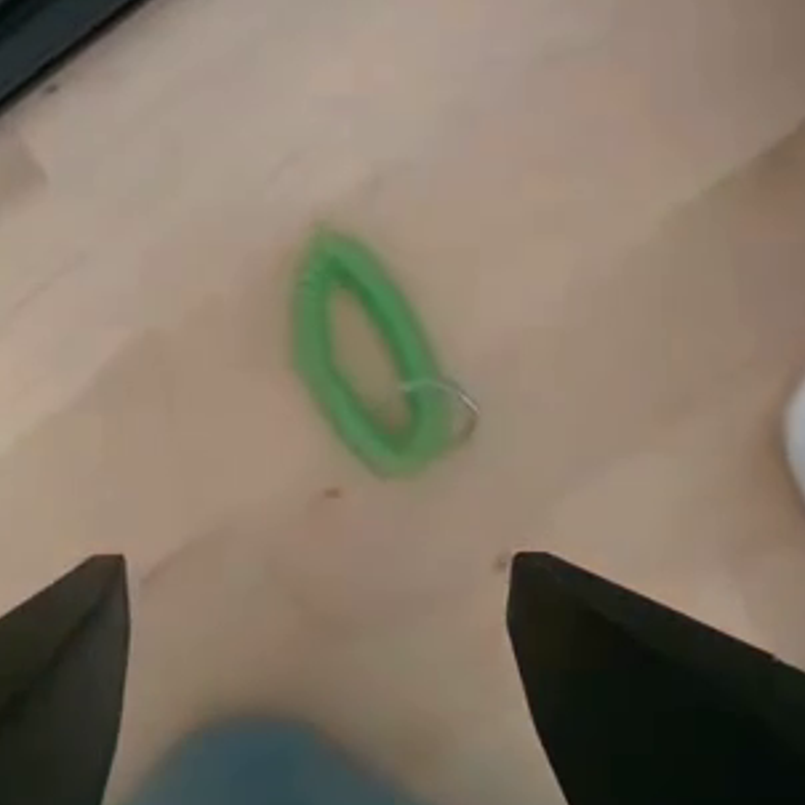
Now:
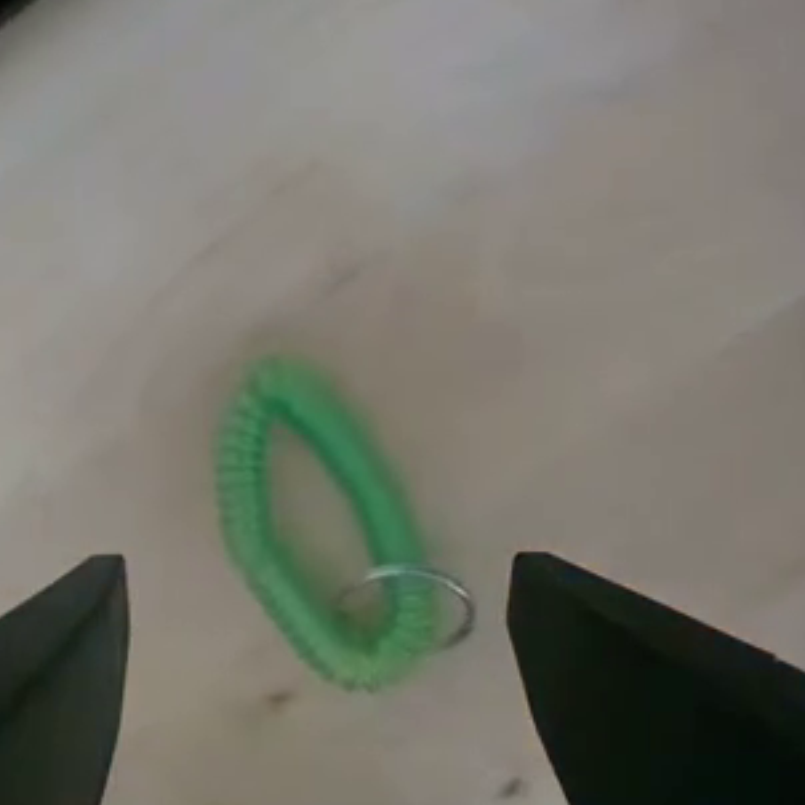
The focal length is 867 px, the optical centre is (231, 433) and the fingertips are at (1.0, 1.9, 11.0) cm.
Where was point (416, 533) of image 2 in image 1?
[434, 356]
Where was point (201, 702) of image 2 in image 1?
[275, 497]
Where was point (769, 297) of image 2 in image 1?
[675, 196]
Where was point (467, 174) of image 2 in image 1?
[460, 110]
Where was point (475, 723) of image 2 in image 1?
[478, 505]
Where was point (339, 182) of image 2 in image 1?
[373, 116]
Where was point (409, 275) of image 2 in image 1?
[421, 181]
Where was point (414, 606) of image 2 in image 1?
[432, 413]
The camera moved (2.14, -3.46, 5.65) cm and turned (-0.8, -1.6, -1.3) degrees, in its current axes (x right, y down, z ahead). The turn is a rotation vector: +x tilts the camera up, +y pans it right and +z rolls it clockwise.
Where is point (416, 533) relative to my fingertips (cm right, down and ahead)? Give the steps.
Match in image 1: (434, 356)
Lens distortion: small
With the camera's turn undone = (434, 356) rotated by (0.8, 1.6, 1.3) degrees = (462, 348)
Shift in y = 348 - 533 = -185 px
Pixels from centre = 348 - 433 = -85 px
Depth = (focal length × move down - pixels from centre × move ahead) / shift = (867 × (-3.46) - (-85) × 5.65) / (-185) = (-2999.82 - (-480.25)) / (-185) = -2519.57 / (-185) = 13.6 cm
Right of the camera = (x - centre x) × depth / focal length = (416 - 231) × 13.6 / 867 = 2.9 cm
Down from the camera = (y - centre y) × depth / focal length = (533 - 433) × 13.6 / 867 = 1.6 cm
From the fingertips = (right, down, depth) - fingertips = (2.9, 1.6, 13.6) - (1.0, 1.9, 11.0) = (1.9, -0.3, 2.6) cm
Between the fingers? no
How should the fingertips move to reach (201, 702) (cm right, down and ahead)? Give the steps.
Match in image 1: (275, 497)
Lens distortion: small
With the camera's turn undone = (275, 497) rotated by (0.8, 1.6, 1.3) degrees = (298, 486)
Shift in y = 486 - 702 = -216 px
Pixels from centre = 486 - 433 = 53 px
Depth = (focal length × move down - pixels from centre × move ahead) / shift = (867 × (-3.46) - 53 × 5.65) / (-216) = (-2999.82 - 299.45) / (-216) = -3299.27 / (-216) = 15.3 cm
Right of the camera = (x - centre x) × depth / focal length = (201 - 231) × 15.3 / 867 = -0.5 cm
Down from the camera = (y - centre y) × depth / focal length = (702 - 433) × 15.3 / 867 = 4.7 cm
From the fingertips = (right, down, depth) - fingertips = (-0.5, 4.7, 15.3) - (1.0, 1.9, 11.0) = (-1.5, 2.8, 4.3) cm
Between the fingers? no
